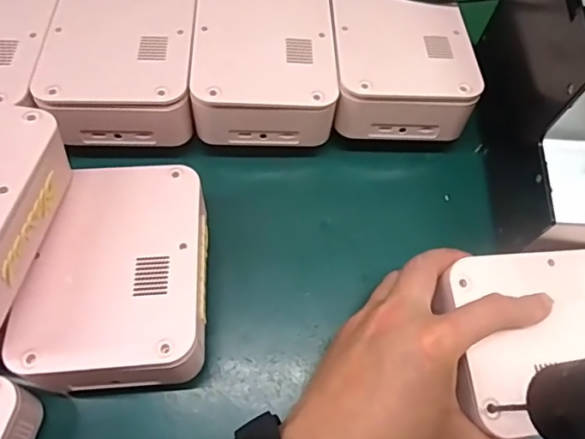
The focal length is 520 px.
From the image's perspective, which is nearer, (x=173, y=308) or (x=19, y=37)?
(x=173, y=308)

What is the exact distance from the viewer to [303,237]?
14.41 inches

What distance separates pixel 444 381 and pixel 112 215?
8.12 inches

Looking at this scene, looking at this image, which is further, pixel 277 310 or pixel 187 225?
pixel 277 310

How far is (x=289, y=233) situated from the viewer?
368mm

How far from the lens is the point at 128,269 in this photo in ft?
0.972

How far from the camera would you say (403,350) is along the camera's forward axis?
0.251m

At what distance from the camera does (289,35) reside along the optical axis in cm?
36.4

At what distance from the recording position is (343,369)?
0.867ft

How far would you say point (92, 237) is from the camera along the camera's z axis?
0.305 meters

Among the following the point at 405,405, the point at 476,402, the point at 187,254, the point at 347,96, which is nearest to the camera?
the point at 405,405

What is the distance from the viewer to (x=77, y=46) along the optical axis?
35.5 centimetres

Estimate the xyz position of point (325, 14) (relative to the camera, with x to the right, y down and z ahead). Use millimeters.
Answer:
(24, -151, 379)

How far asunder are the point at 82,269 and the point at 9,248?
0.045 meters

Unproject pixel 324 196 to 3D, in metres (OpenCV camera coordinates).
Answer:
(0.023, -0.017, 0.379)

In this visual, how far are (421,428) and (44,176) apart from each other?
0.233 meters

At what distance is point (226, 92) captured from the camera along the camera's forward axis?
33.5 cm

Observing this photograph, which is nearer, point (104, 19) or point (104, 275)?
point (104, 275)

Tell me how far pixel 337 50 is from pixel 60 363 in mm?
260

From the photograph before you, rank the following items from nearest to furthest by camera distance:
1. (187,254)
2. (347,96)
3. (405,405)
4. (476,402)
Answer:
(405,405), (476,402), (187,254), (347,96)

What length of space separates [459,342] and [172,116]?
22.8 centimetres

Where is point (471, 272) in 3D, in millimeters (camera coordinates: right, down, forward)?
(104, 31, 299)

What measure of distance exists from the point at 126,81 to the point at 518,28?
274mm
